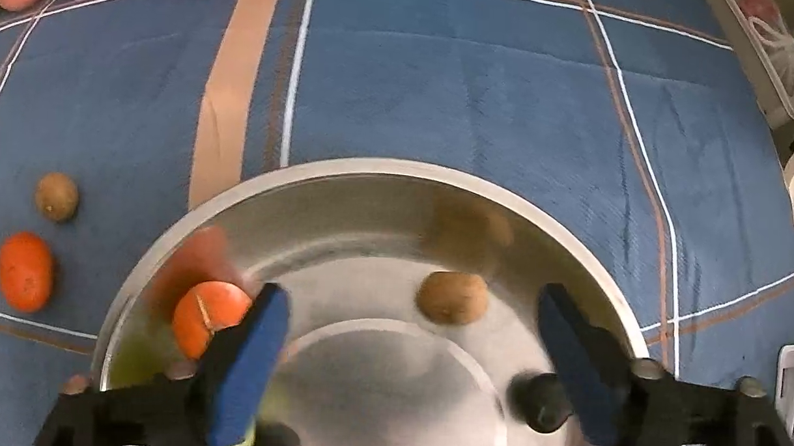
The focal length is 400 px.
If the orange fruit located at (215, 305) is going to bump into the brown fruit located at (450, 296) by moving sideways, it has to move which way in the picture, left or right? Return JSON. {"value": "right"}
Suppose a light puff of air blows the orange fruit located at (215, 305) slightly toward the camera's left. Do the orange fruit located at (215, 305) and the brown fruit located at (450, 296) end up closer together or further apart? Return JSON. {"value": "further apart"}
